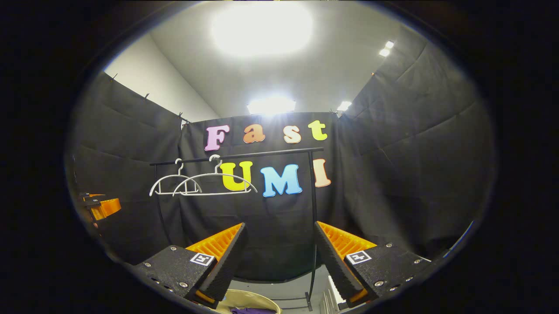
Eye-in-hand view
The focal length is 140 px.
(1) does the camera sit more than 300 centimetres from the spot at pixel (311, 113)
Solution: No.
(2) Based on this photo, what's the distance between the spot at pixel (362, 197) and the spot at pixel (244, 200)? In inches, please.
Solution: 39.0 inches.
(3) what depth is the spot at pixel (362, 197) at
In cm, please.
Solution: 92.8 centimetres.
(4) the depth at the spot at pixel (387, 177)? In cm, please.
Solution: 72.9 centimetres.
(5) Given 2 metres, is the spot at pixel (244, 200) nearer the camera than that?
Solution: Yes.
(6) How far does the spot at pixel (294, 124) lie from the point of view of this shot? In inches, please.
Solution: 57.7 inches.
